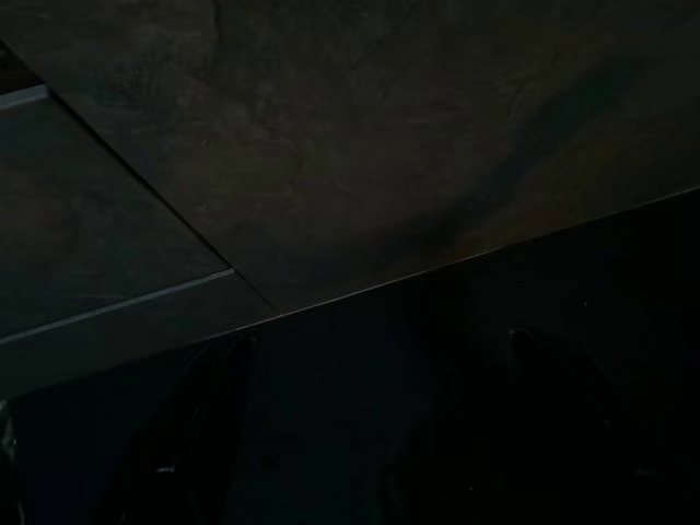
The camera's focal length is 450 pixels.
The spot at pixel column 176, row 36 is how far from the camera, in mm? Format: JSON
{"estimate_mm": 167}
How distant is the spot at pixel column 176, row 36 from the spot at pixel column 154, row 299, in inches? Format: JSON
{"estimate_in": 12.6}
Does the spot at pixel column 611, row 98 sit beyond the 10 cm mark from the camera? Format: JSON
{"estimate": true}
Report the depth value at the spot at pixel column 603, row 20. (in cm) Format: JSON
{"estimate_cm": 23.0}
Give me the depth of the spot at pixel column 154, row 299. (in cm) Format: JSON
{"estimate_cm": 43.2}
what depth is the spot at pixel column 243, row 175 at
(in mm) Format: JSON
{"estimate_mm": 268}
